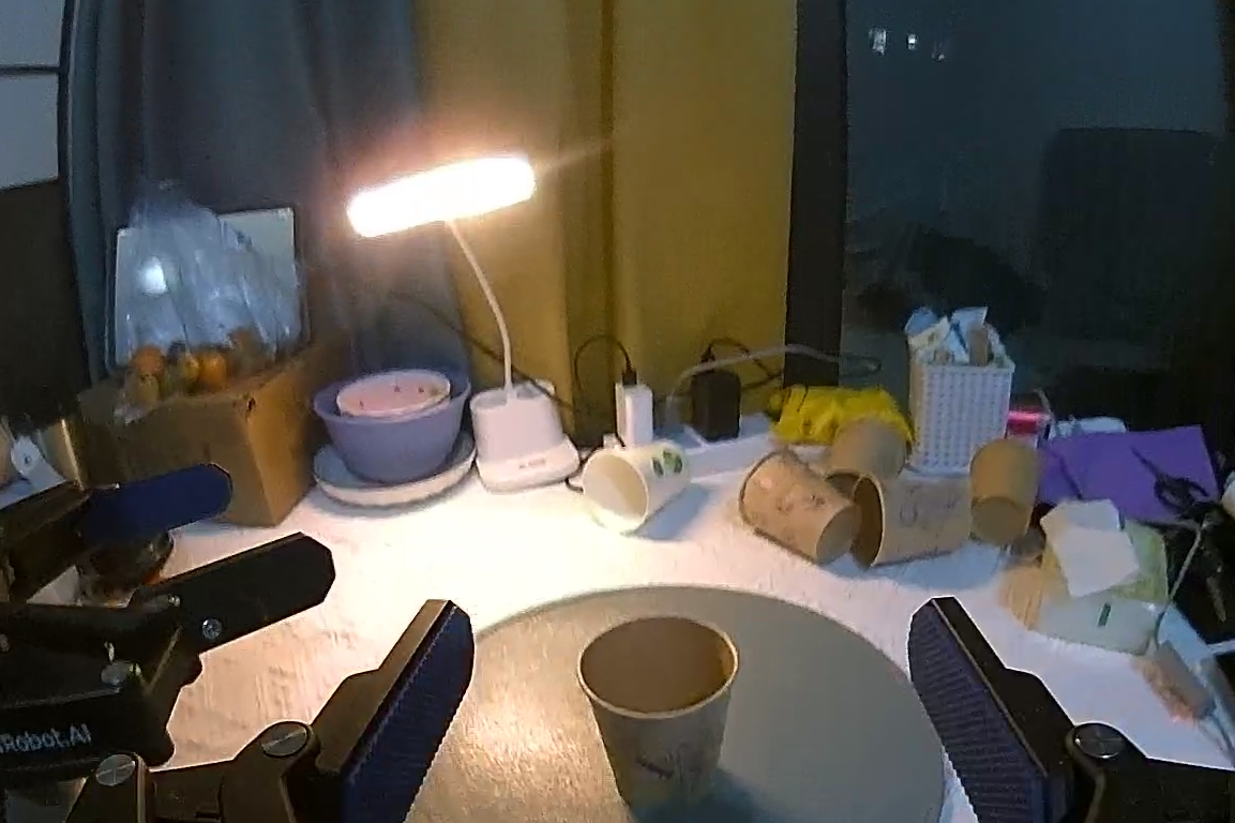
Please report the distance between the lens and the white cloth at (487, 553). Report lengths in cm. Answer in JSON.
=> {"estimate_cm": 52.5}
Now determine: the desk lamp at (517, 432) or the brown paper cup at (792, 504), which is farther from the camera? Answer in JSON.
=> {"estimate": "desk lamp"}
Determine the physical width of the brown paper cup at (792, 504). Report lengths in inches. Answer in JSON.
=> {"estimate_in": 2.5}
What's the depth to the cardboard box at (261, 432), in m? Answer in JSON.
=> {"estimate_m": 0.507}
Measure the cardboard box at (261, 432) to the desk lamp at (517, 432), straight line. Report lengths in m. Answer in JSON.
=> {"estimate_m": 0.262}
